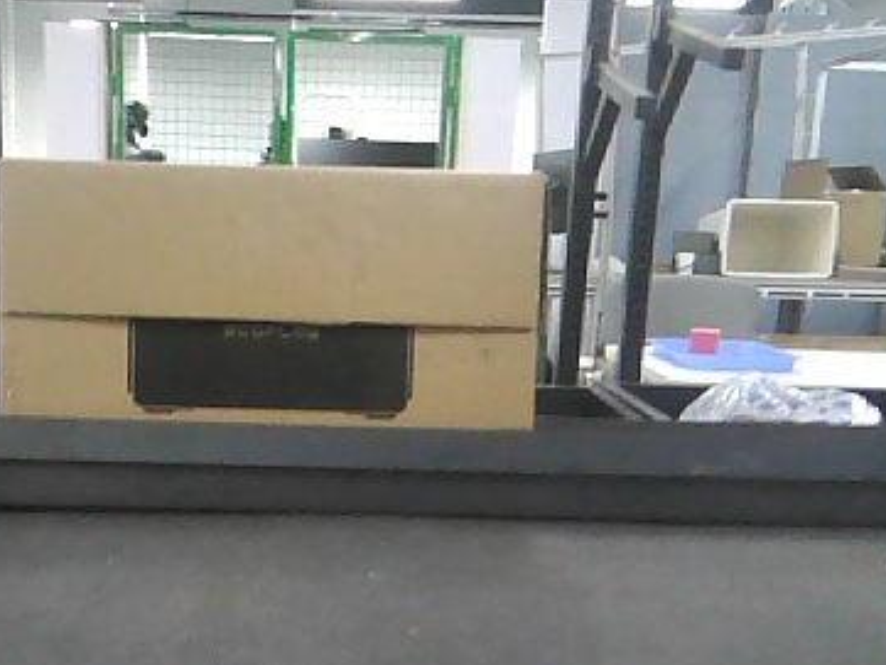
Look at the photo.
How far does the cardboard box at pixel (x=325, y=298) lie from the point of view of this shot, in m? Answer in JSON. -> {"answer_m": 1.031}
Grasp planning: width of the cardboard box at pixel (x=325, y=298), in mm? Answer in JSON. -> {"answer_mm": 216}
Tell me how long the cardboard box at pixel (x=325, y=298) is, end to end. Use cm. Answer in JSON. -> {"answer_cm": 46.3}
